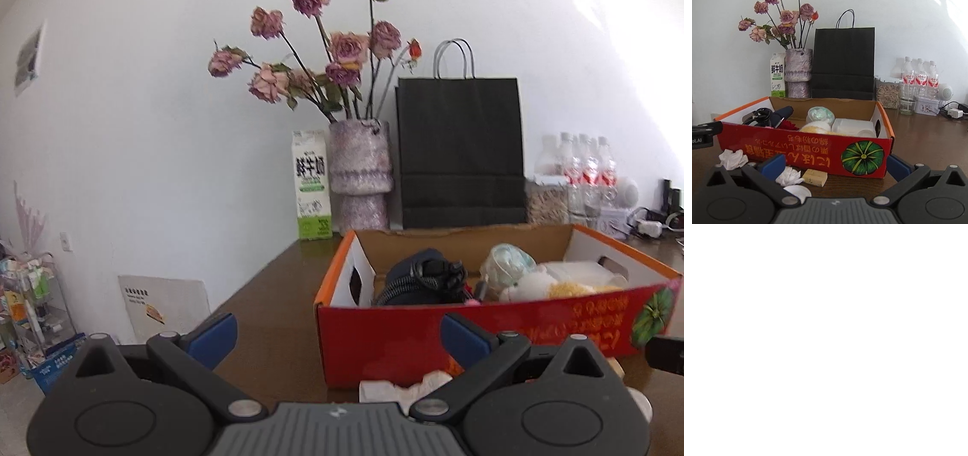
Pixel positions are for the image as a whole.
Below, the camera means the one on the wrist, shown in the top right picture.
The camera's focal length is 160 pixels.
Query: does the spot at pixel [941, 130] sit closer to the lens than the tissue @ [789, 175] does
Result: No
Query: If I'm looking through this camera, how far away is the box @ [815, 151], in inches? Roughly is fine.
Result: ~8 in
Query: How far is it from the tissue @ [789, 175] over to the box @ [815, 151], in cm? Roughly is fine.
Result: ~5 cm
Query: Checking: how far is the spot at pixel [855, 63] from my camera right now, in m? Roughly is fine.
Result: ~0.59 m
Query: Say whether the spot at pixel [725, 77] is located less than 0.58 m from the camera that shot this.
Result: No
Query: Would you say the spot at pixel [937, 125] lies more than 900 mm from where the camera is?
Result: No
